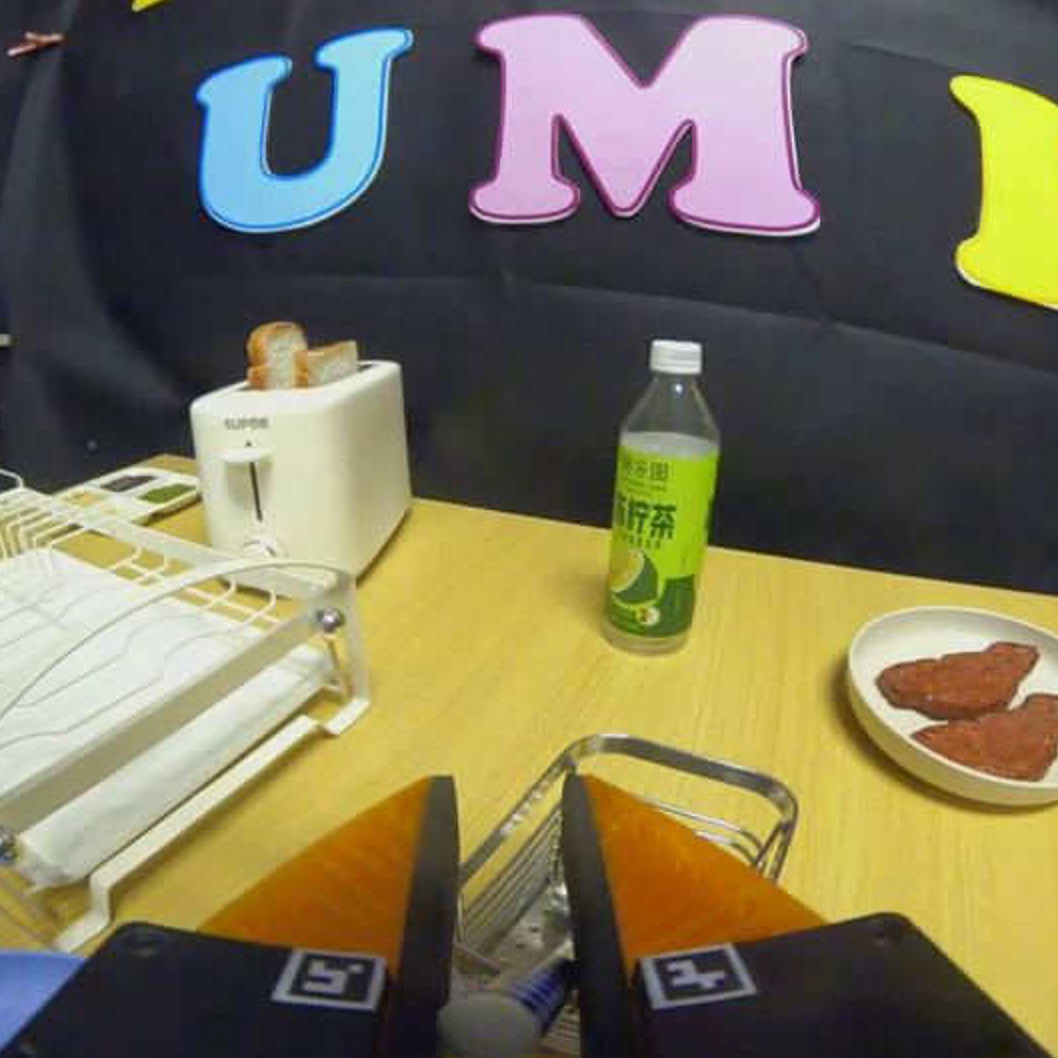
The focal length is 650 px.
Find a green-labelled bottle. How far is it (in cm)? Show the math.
Location: (663, 505)
Edges: (615, 492), (712, 500)
Size in the image = sqrt((712 - 615)**2 + (500 - 492)**2) = 97 px
Real size ~ 5.5 cm
Depth = focal length * real size / size in the image = 650 * 5.5 / 97 = 36.9 cm
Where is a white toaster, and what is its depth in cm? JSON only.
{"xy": [303, 465], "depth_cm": 41.0}
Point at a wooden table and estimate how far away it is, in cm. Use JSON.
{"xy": [501, 655], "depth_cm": 40.0}
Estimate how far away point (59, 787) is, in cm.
16.6
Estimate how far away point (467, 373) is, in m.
0.661
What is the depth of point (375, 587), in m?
0.485
